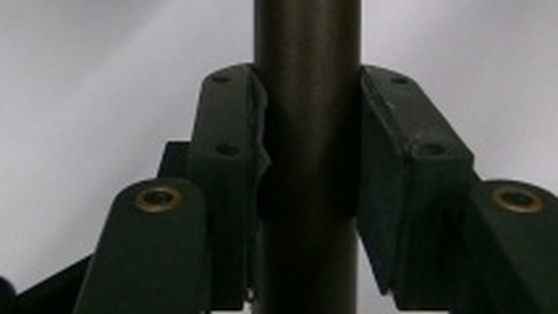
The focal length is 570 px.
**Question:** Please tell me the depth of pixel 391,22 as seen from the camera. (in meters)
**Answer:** Pixel 391,22 is at a depth of 0.224m.

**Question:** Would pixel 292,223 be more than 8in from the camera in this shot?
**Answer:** Nope.

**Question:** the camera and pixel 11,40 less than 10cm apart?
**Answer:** Nope.

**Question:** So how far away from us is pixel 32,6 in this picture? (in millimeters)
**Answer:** Relative to the camera, pixel 32,6 sits at a depth of 220mm.

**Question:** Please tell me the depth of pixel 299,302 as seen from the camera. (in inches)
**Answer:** Pixel 299,302 sits 3.6in from the camera.

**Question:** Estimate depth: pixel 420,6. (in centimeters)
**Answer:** The range from the camera to pixel 420,6 is 22.7cm.

